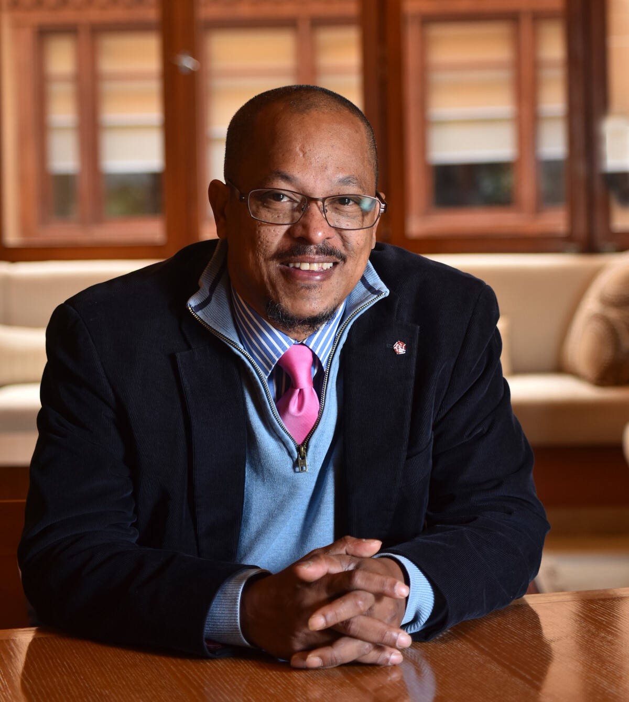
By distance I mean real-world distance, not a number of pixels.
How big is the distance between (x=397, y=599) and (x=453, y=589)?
0.08m

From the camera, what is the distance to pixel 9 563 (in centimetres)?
129

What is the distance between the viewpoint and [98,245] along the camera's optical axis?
492 cm

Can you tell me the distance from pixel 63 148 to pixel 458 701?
4794 mm

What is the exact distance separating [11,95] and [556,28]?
3.12m

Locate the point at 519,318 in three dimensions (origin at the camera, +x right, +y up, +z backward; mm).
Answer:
(1038, 163, -4352)

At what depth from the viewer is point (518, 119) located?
4.91 metres

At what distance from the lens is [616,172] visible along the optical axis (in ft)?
15.4

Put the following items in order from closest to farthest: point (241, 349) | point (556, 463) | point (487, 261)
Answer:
point (241, 349), point (556, 463), point (487, 261)

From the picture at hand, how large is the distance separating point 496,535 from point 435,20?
4.28 metres

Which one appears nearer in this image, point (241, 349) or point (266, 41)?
point (241, 349)

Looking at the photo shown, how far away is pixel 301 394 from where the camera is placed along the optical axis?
1.31 m

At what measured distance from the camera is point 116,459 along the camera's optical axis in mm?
1215

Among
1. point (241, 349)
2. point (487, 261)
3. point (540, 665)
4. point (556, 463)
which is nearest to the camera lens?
point (540, 665)

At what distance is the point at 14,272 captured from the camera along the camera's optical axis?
4602 millimetres

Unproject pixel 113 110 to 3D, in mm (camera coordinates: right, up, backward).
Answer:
(-1173, 1405, -5008)

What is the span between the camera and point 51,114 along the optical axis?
5.02m

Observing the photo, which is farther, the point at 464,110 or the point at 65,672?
the point at 464,110

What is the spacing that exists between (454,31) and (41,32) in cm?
240

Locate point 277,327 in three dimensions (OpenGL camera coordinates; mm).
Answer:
(-59, 36, -1341)

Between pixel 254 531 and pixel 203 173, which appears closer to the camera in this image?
pixel 254 531

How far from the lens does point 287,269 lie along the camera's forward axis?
4.25 ft

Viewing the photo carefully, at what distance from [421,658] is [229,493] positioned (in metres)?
0.43
